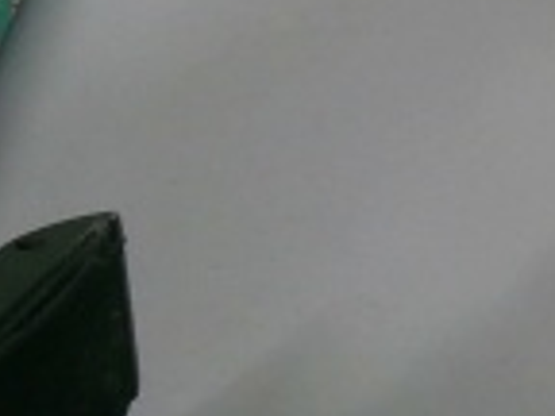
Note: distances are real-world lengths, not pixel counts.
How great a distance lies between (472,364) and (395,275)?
0.065 feet

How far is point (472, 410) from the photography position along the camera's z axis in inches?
5.02

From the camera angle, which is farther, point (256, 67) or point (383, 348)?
point (256, 67)

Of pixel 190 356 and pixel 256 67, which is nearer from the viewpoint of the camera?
pixel 190 356

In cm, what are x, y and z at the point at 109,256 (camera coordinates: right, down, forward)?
(-1.6, 0.5, 8.6)

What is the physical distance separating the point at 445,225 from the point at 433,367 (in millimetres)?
27

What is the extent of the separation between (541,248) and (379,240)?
0.093 feet

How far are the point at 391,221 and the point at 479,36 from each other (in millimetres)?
49

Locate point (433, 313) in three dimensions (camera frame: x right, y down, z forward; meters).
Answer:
(0.026, 0.018, 0.136)

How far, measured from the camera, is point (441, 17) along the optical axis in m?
0.171

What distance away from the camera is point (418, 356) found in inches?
5.22

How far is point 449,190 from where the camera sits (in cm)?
14.9

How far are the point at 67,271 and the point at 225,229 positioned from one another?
0.067m

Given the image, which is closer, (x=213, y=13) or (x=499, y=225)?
(x=499, y=225)

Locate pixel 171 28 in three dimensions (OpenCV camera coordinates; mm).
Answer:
(-20, -36, 171)

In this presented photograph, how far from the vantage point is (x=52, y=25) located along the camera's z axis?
0.173 m

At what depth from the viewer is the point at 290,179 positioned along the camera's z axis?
0.151 metres

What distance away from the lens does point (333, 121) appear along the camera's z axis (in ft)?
0.518

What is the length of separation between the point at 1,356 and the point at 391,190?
3.59 inches

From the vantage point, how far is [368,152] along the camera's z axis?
15.4cm

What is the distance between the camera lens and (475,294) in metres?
0.138
